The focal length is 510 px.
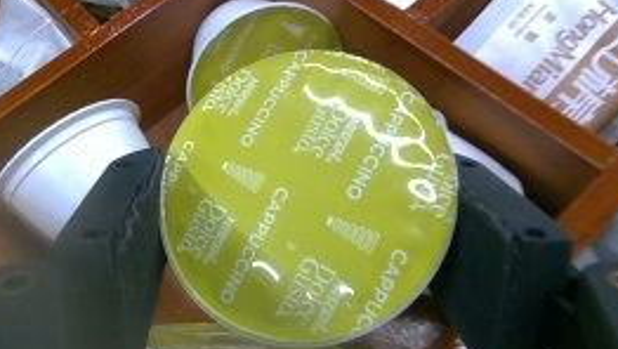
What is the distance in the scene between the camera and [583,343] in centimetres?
6.9

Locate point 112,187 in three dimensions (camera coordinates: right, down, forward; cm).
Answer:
(-3.1, 0.2, 7.7)

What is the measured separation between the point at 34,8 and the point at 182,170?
0.12 metres

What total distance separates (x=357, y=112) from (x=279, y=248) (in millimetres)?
25

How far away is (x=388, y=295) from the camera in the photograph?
0.257 feet

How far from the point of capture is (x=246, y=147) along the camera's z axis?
0.270ft

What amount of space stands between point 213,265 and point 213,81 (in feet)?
0.29

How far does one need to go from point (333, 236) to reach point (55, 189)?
0.304ft

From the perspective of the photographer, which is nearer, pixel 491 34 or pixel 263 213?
pixel 263 213

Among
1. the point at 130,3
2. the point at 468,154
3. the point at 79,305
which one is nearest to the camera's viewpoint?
the point at 79,305

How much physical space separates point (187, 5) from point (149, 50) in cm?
1.9

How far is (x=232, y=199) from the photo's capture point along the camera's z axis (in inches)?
3.18

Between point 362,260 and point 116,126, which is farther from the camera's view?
point 116,126

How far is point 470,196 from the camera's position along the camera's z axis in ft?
0.27

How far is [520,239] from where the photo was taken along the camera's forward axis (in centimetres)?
7.3

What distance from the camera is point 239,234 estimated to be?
0.08m

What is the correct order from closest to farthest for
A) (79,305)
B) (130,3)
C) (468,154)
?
(79,305) → (468,154) → (130,3)

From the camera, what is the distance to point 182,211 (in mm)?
81

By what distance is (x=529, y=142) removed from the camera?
134 mm

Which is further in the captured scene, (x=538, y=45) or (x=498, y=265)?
(x=538, y=45)

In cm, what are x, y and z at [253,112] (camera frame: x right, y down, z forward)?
(-0.9, -1.0, 8.3)

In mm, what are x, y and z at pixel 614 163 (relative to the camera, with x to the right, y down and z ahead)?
(68, -3, 124)

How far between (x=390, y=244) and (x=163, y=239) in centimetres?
3.6
